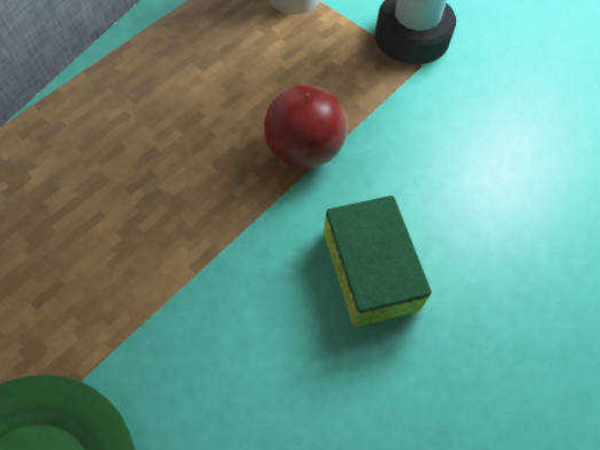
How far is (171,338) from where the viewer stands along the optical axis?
461mm

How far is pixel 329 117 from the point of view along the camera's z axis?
48.9cm

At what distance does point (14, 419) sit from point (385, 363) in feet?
0.934

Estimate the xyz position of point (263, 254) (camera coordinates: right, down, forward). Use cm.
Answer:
(-3.2, 2.6, 49.8)

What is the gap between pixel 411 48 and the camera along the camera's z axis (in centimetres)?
58.4

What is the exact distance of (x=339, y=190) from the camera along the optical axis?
531mm

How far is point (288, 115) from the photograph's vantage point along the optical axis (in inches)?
19.17

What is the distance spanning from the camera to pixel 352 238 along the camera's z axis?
1.517 feet

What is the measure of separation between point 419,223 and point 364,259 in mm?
90

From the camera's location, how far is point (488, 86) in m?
0.596

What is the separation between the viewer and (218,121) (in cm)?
56.5

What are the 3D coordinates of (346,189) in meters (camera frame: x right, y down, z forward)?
(0.043, -0.033, 0.532)

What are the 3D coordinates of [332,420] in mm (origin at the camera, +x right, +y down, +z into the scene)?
(25, 149, 435)

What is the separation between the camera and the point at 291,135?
1.597 ft

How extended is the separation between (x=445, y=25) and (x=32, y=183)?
0.437m
